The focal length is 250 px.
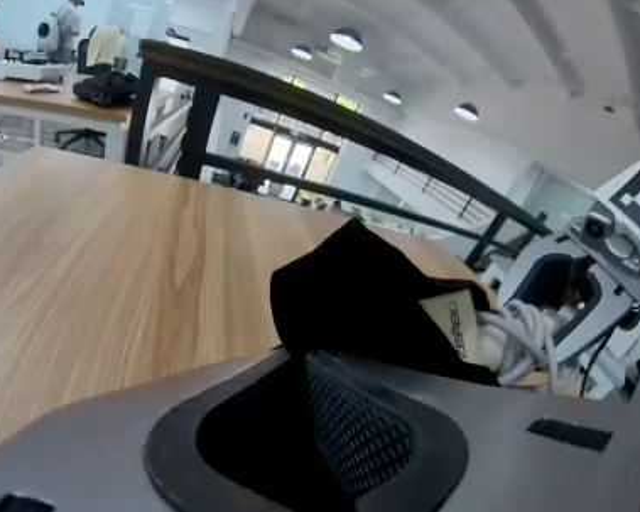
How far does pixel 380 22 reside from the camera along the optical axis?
3.869 meters

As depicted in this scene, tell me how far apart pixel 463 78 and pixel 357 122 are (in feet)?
21.984

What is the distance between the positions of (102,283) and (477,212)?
6.629m

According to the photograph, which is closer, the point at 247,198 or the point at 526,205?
the point at 247,198

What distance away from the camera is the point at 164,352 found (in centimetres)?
20.5

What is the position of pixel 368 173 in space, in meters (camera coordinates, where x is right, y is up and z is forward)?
(1.491, 2.442, 7.355)

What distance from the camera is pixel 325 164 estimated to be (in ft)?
23.271

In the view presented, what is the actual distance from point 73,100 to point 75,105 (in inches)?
3.47

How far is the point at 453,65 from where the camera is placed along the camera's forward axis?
4.570 metres

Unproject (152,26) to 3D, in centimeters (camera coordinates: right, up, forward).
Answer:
(-267.8, 372.6, 267.2)

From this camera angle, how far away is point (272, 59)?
5.328 m

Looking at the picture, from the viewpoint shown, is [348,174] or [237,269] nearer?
[237,269]

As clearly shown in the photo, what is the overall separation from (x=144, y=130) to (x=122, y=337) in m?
0.523

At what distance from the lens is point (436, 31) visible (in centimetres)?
365.4

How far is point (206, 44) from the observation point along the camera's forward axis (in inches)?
146.64

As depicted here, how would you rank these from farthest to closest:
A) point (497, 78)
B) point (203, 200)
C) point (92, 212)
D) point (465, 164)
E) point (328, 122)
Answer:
1. point (465, 164)
2. point (497, 78)
3. point (328, 122)
4. point (203, 200)
5. point (92, 212)

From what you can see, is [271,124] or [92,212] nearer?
[92,212]

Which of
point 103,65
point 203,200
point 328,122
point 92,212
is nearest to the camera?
point 92,212

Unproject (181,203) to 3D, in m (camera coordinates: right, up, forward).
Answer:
(-0.242, 0.089, 0.402)

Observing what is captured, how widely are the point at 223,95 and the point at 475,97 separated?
7385 millimetres

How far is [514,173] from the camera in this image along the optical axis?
4.984 metres

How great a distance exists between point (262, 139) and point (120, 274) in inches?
278.22

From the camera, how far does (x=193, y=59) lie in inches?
16.13
